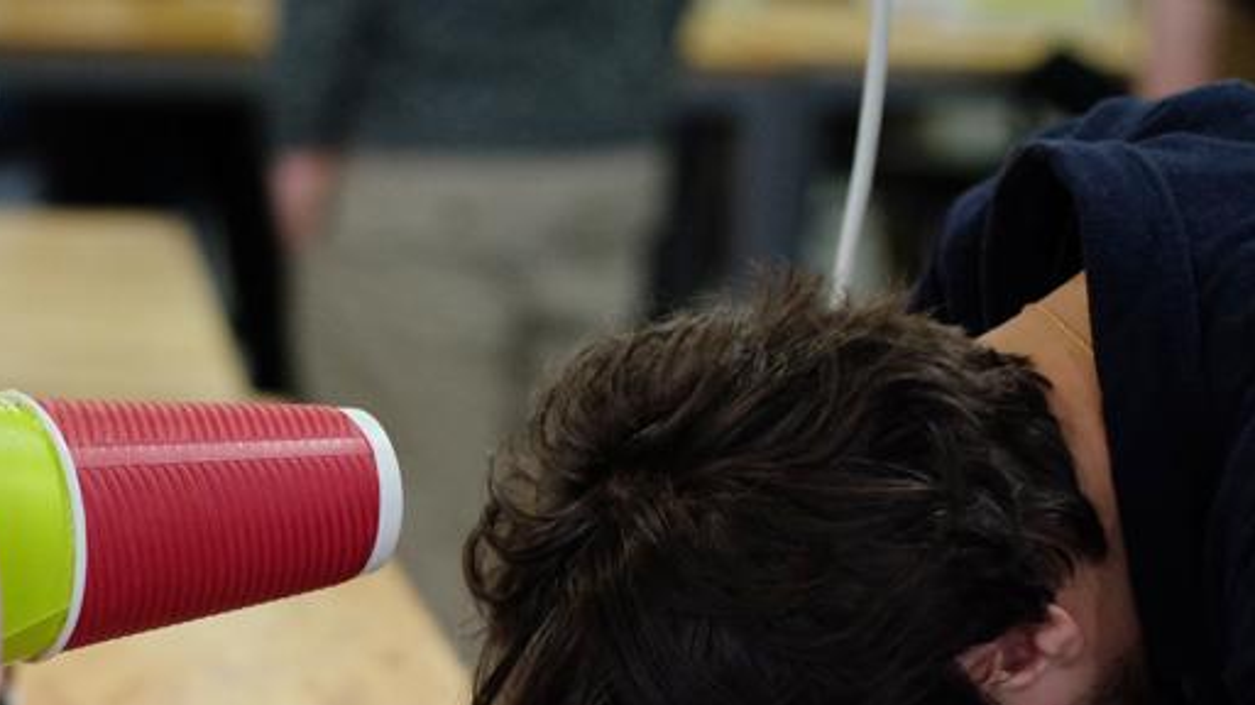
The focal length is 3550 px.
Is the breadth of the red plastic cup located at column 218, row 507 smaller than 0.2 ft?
Nope.
